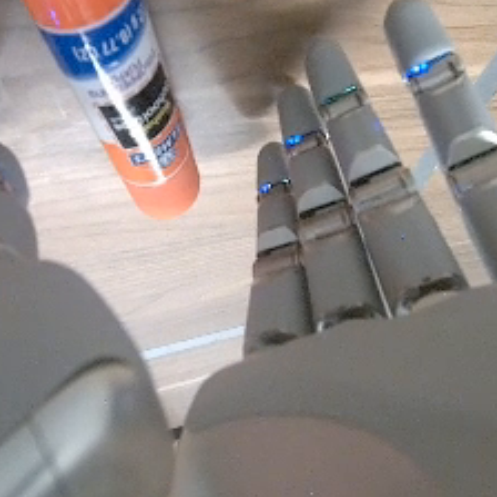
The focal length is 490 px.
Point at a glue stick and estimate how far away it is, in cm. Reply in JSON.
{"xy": [107, 47], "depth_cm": 11.9}
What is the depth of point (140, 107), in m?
0.136
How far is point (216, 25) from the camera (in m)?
0.157
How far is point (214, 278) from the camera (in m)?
0.302
